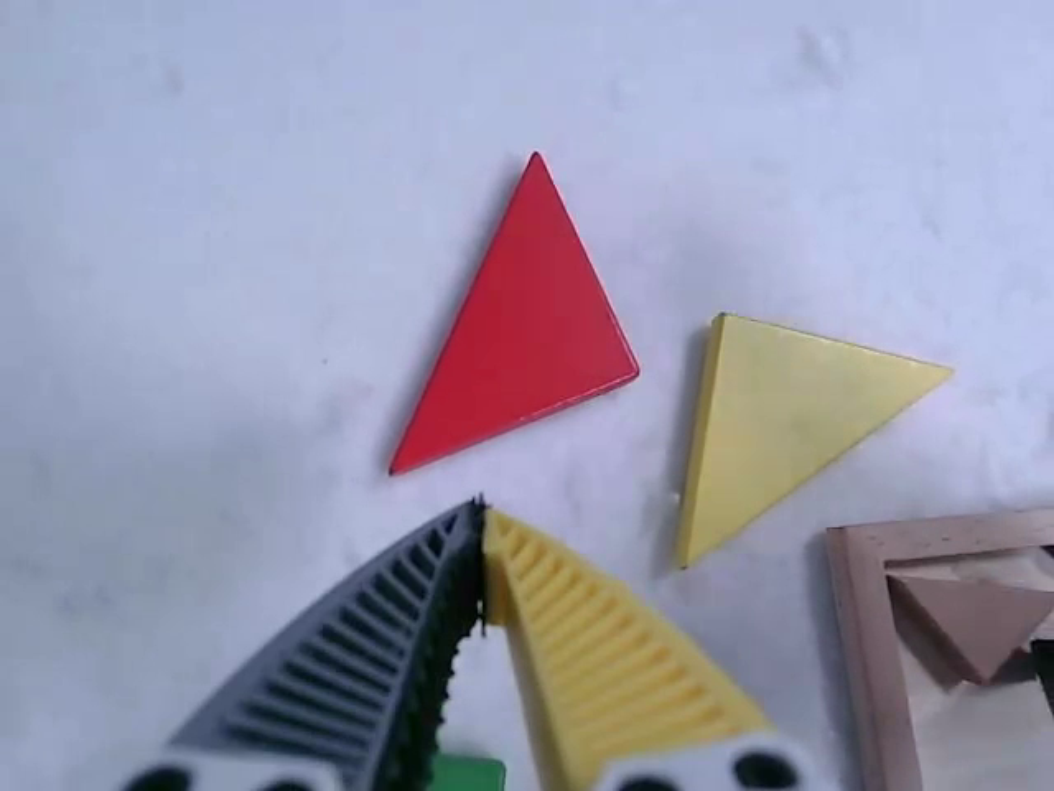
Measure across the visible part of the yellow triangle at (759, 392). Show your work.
Actual size ≈ 4.5 cm
Edge pixels: (712, 327), (818, 472)
Size in the image = √((818 − 712)² + (472 − 327)²) = 180 px
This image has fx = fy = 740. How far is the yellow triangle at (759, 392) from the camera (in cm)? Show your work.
Depth = focal length × actual size / size in the image = 740 × 4.5 / 180 = 18.5 cm
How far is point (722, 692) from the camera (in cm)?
8.7
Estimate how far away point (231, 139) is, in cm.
19.3
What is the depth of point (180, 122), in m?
0.192
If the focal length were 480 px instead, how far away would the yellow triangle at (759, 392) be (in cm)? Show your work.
Depth = focal length × actual size / size in the image = 480 × 4.5 / 180 = 12.0 cm
